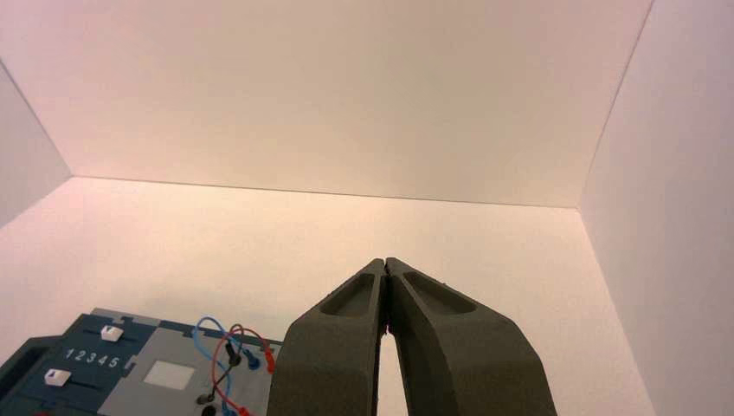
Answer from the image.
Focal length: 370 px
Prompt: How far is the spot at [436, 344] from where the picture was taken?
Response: ~3.0 inches

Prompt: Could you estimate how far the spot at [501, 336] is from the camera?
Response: ~3.0 inches

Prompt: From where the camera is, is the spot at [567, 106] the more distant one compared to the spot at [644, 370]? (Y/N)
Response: Y

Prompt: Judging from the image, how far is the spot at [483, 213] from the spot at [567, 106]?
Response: ~9.0 inches

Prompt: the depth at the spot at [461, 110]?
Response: ~24.0 inches

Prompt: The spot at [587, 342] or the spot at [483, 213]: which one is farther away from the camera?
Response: The spot at [483, 213]

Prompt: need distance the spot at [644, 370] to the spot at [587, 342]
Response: ~2.5 inches

